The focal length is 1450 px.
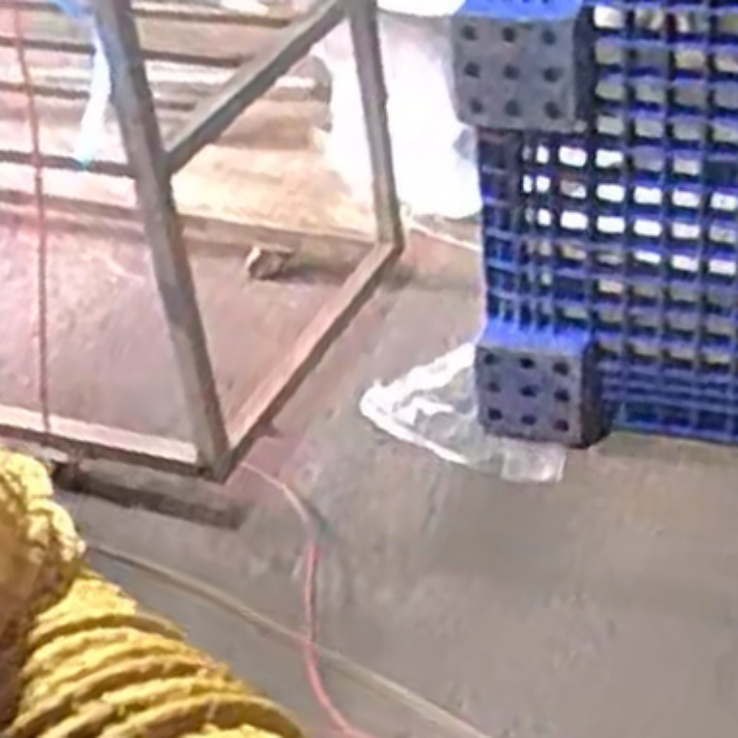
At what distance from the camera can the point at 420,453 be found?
1902 mm

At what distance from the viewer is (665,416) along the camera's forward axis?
6.211 ft

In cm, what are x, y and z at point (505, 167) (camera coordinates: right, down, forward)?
(16.8, -24.8, 177.2)

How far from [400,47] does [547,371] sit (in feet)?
1.66

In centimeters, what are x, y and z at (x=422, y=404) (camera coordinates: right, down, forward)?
(7.3, 4.8, 195.5)

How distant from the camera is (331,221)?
7.698 feet

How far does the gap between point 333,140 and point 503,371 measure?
2.729 ft

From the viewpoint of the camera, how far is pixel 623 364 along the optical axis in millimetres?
1888

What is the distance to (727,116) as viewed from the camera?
1677mm

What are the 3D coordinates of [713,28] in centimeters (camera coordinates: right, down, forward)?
(39.4, -38.9, 162.9)

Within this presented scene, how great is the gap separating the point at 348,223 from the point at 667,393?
0.67 metres

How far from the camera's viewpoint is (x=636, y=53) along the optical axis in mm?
1670

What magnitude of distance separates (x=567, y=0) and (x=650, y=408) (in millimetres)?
553

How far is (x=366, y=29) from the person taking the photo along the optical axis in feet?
6.43

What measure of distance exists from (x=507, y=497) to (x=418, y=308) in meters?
0.48

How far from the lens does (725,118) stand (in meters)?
1.68

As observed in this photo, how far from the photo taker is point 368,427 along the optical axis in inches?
75.99

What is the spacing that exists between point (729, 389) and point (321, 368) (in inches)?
21.31
